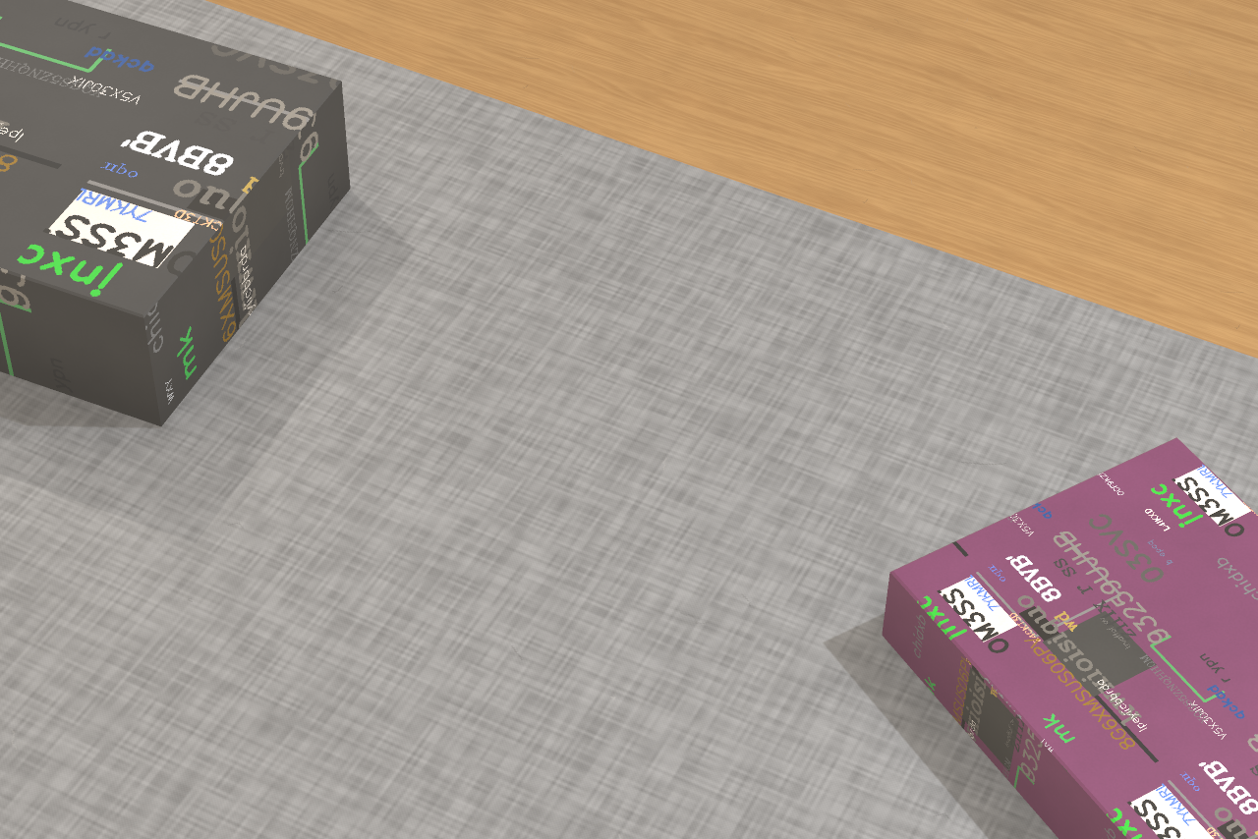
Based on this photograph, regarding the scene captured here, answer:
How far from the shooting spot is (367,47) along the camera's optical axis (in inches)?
96.74

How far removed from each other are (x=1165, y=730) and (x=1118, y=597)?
5.7 cm

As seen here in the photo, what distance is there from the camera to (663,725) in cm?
90.4

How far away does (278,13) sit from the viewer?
2.49 meters

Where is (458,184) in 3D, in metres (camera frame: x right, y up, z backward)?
(-0.071, 0.098, -1.102)

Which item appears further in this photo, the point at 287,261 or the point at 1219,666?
the point at 287,261

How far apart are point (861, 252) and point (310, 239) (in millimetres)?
225

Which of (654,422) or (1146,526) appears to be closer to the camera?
(1146,526)

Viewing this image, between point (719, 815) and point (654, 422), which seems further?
point (654, 422)

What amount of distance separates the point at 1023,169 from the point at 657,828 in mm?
1555

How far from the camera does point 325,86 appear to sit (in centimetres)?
105.3

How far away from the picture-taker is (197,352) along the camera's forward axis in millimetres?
1008

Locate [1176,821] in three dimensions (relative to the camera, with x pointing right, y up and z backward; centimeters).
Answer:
(17.4, -12.8, -83.5)

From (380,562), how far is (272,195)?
16.6cm

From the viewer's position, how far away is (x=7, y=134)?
1029mm

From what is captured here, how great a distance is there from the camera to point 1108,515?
3.041ft

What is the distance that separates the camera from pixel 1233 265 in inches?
89.03

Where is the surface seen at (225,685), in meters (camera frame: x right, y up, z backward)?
(-0.140, -0.092, -0.913)

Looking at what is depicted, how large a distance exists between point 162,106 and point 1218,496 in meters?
0.44

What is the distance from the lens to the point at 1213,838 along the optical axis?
83.0 centimetres

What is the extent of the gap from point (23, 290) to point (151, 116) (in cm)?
10.1
